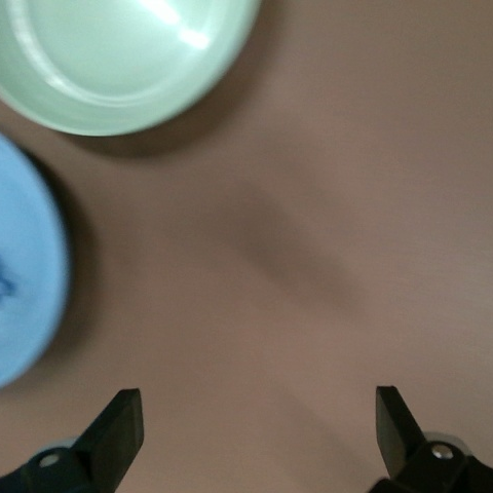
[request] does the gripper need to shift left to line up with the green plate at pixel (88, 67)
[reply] Yep.
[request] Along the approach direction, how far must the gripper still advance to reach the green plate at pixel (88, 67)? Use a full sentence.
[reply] The green plate at pixel (88, 67) lies ahead of the gripper tips, along the gripper axis, by 0.115 m.
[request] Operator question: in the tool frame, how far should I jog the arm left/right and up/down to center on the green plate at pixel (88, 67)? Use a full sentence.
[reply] The sideways and vertical offset from the gripper's axis to the green plate at pixel (88, 67) is 0.117 m left and 0.166 m up.
